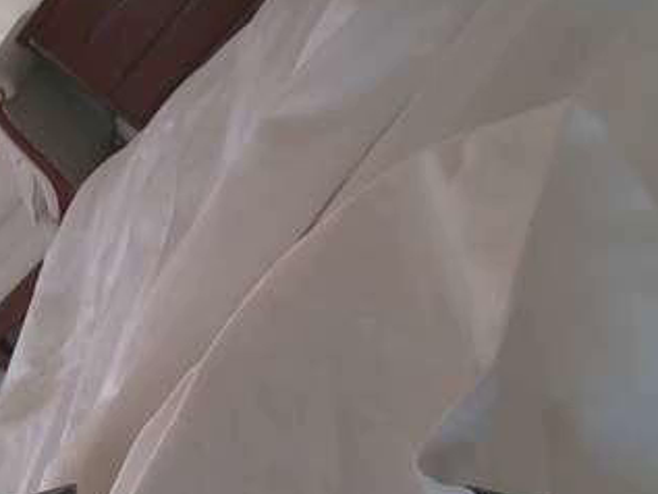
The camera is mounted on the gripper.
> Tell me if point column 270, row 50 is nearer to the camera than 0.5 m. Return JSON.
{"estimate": false}
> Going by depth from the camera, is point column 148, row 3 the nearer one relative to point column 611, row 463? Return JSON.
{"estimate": false}
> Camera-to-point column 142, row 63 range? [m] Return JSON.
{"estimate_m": 3.073}
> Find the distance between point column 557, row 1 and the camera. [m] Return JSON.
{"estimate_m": 0.540}
